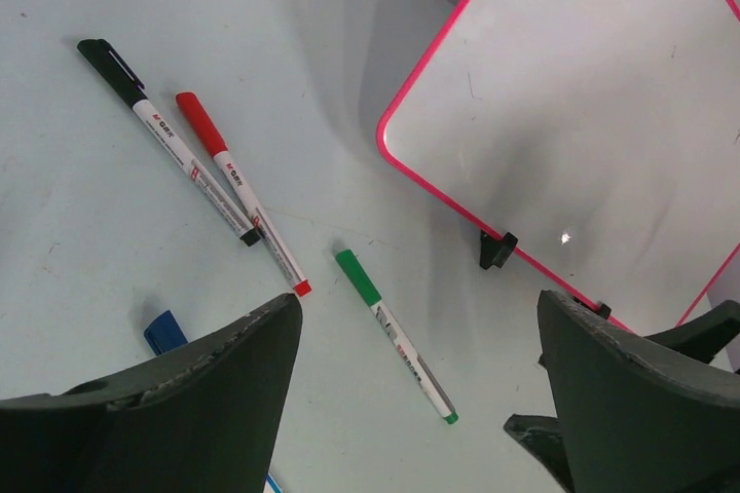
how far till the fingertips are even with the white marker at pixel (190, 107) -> Around 6.0 inches
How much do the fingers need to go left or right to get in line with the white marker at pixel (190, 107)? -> Left: 5.4 inches
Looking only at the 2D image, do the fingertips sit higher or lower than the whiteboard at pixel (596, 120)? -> Lower
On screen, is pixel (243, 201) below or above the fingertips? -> Above
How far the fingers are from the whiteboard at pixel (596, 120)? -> Around 12.5 inches
